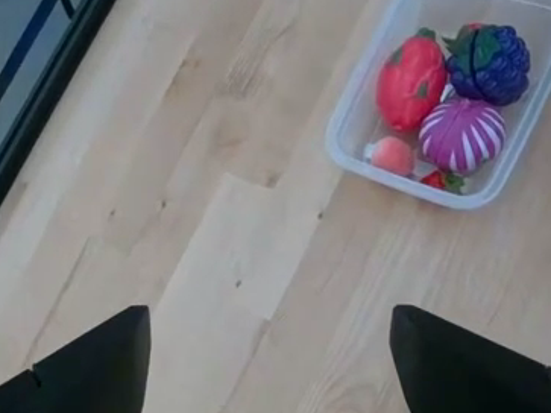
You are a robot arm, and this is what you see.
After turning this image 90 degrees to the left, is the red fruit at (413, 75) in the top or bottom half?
top
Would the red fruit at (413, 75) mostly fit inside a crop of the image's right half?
yes
